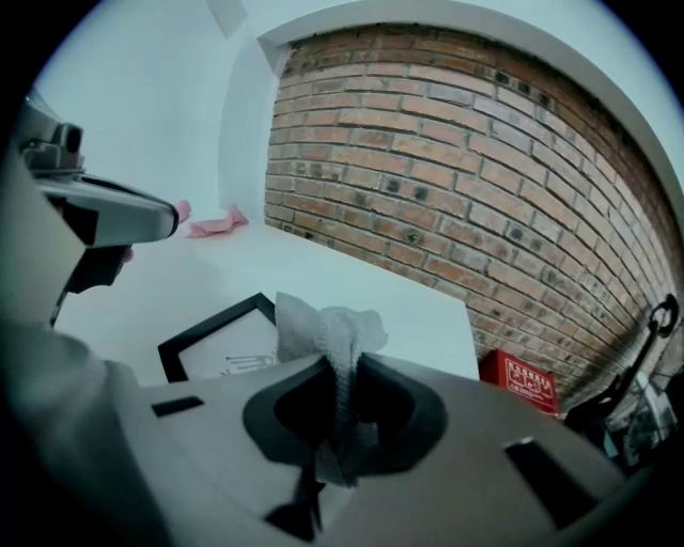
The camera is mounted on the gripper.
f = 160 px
What distance is the spot at pixel [418, 140] from the camera at, in mm? No need to be exact. Just the number.
Answer: 331
Where in the image can you see any cloth?
Answer: [327, 325]
Please compute the straight-line distance between the spot at pixel [423, 165] and the spot at pixel [212, 158]. Answer in mm. No need to be exact. Just the number.
Answer: 651
